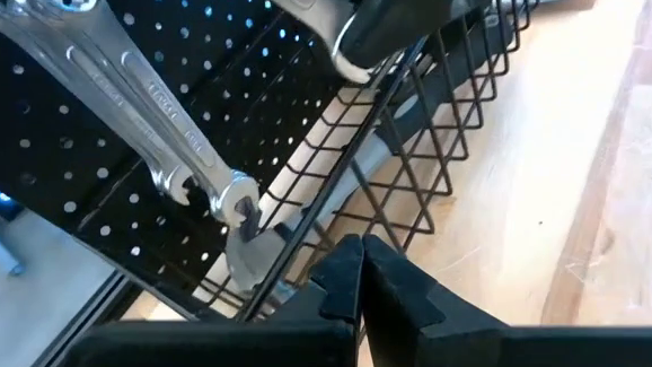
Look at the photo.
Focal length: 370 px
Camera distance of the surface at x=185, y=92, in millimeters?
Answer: 248 millimeters.
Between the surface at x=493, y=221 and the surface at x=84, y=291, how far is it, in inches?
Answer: 60.5 inches.
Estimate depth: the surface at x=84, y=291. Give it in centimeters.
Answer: 133.5 centimeters.
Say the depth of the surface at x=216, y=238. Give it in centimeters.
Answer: 28.9 centimeters.
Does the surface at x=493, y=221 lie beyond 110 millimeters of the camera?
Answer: Yes.
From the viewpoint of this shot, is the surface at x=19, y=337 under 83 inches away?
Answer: Yes.
